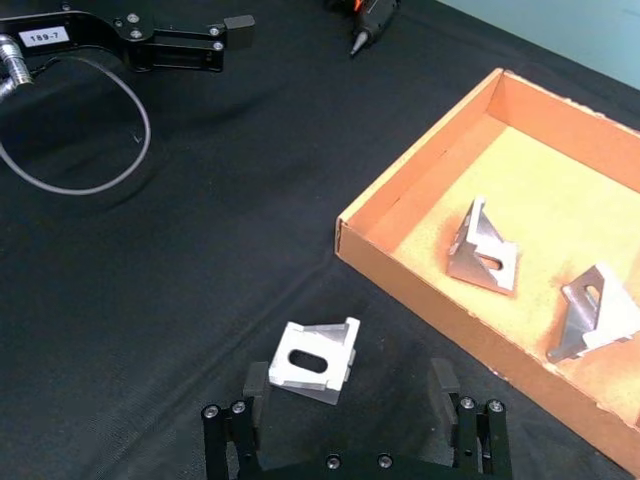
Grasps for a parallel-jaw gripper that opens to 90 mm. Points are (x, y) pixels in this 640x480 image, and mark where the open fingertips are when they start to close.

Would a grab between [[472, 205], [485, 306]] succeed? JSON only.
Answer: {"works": true}

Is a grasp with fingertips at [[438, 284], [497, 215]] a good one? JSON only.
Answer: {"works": true}

